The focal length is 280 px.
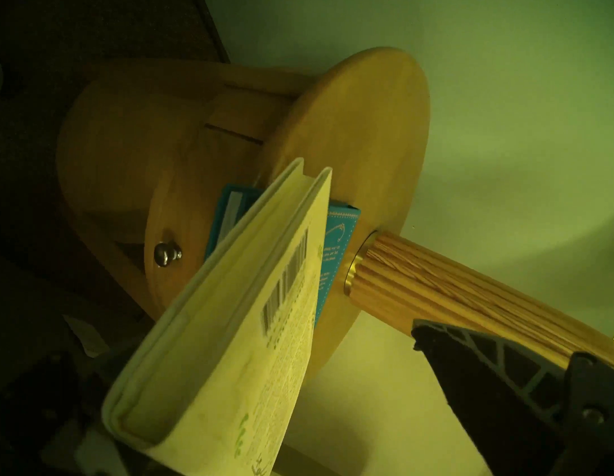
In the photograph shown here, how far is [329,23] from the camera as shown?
501 mm

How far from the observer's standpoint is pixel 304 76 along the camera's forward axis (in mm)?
227

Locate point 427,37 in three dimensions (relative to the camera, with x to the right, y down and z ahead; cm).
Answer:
(20.0, -34.1, 41.3)

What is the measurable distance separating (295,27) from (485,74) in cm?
39.9

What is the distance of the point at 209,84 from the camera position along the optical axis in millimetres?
272

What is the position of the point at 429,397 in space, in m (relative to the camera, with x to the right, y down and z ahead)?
(0.464, 0.605, 0.943)

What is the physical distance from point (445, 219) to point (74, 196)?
0.865 m

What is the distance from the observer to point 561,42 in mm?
275

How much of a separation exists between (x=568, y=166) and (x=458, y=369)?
1.849 ft

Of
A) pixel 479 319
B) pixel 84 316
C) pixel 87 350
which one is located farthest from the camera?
pixel 84 316

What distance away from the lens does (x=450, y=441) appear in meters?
0.847

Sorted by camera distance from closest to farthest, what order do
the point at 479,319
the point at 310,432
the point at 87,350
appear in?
the point at 479,319 → the point at 87,350 → the point at 310,432

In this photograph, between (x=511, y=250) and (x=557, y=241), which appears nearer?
(x=557, y=241)

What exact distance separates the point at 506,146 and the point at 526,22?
23.4cm

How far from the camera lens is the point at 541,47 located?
0.303 meters

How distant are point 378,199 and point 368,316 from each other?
90.8cm

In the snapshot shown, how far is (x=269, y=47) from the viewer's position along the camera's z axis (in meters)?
0.638

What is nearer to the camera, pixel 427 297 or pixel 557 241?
pixel 427 297

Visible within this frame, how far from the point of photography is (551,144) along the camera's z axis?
402 millimetres

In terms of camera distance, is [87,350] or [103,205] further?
[103,205]

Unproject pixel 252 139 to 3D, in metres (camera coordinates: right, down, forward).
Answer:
(-0.041, -0.073, 0.203)

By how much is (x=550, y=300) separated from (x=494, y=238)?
0.308 m

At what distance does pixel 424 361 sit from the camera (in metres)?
1.013
